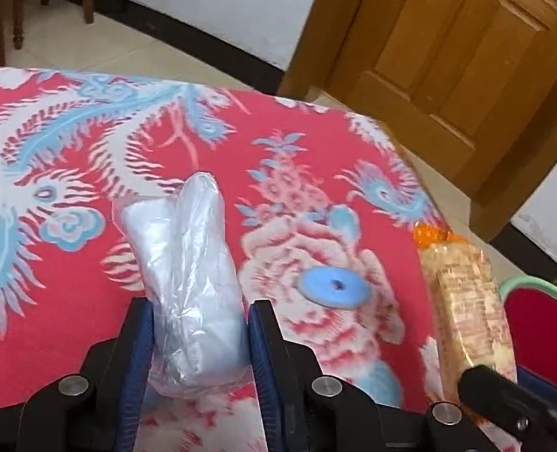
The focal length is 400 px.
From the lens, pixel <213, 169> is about 11.1 inches away.
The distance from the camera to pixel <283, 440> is 2.8 inches.
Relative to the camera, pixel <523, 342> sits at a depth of 17.4 inches.
